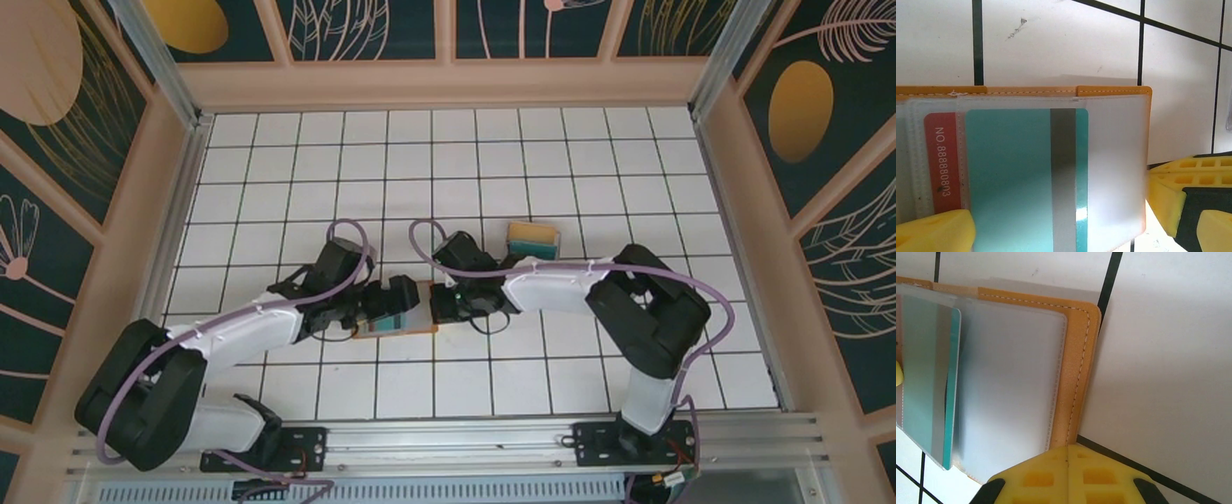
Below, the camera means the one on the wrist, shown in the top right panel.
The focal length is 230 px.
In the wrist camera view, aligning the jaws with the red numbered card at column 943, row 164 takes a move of 5.3 cm to the left and 2.5 cm up.
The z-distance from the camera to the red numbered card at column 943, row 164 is 8.5 cm.
